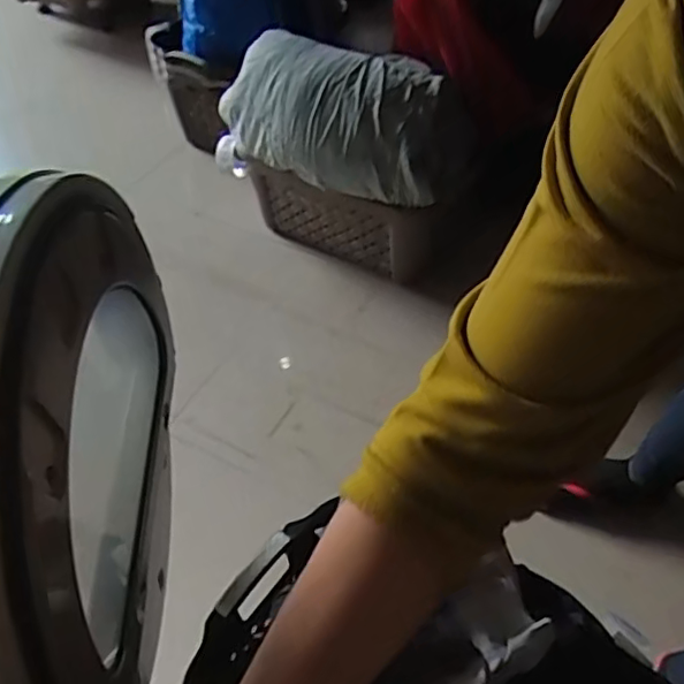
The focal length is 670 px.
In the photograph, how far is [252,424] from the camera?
1.362 metres

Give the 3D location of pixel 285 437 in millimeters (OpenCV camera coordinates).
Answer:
(-115, 192, 1352)

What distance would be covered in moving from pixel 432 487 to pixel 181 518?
96.1cm

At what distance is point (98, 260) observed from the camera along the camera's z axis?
0.539 metres

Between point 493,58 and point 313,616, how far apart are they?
55.47 inches

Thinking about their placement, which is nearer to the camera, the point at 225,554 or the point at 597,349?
the point at 597,349

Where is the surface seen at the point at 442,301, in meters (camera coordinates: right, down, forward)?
(0.239, -0.097, 1.587)

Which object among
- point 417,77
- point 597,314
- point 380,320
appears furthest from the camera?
point 380,320

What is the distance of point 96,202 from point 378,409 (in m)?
0.922

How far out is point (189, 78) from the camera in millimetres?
1788

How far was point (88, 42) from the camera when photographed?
249.7 cm

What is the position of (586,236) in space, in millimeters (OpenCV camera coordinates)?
(95, -41, 259)

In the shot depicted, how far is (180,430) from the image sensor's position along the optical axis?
1.348 metres

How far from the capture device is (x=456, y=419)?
0.314 m

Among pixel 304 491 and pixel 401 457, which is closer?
pixel 401 457

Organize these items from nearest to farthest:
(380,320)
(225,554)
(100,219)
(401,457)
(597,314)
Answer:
(597,314) → (401,457) → (100,219) → (225,554) → (380,320)

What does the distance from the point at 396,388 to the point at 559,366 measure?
3.754 feet

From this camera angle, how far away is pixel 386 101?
132.1 centimetres

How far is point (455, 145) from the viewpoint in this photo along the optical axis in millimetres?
1441

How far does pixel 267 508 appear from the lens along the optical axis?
4.158 feet

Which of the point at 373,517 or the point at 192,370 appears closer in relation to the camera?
the point at 373,517

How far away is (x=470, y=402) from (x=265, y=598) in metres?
0.673

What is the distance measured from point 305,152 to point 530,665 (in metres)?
1.042
